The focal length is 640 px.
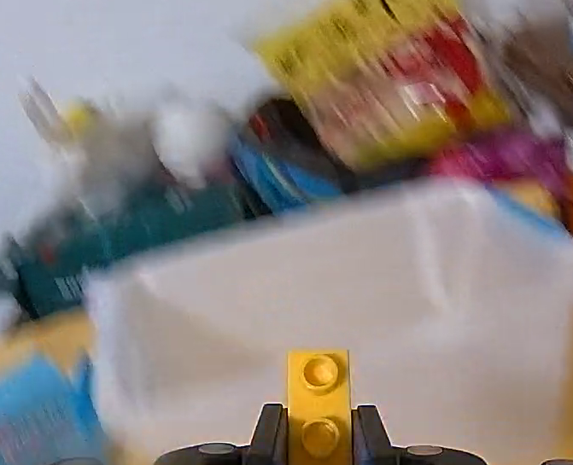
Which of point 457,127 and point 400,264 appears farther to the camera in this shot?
point 457,127

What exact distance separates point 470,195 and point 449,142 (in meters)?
0.25

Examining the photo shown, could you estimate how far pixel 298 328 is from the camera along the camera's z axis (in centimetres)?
47.0

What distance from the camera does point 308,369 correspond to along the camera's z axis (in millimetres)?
145

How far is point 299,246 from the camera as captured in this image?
17.74 inches

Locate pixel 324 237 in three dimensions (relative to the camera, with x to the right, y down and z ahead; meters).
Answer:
(0.027, 0.004, 0.453)

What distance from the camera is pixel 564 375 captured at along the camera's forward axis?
0.34 m

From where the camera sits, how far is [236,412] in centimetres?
28.2

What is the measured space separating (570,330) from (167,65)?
2.002 feet

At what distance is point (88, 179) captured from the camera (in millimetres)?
701

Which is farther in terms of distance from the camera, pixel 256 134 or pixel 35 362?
pixel 256 134

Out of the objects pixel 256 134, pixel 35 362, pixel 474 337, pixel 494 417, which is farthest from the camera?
pixel 256 134

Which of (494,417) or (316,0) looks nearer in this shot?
(494,417)

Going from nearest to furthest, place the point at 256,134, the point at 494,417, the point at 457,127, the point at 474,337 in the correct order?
1. the point at 474,337
2. the point at 494,417
3. the point at 457,127
4. the point at 256,134

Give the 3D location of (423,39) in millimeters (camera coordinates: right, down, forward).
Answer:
(148, -213, 666)

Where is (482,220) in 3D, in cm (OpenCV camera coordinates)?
(13.9, -1.0, 44.2)

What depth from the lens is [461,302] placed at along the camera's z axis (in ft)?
1.59

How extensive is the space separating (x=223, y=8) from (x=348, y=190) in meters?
0.29

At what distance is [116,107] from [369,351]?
51.4 cm

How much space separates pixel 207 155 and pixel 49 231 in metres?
0.21

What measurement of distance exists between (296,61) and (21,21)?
0.36 metres

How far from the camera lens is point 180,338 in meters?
0.45

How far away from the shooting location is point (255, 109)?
761 millimetres
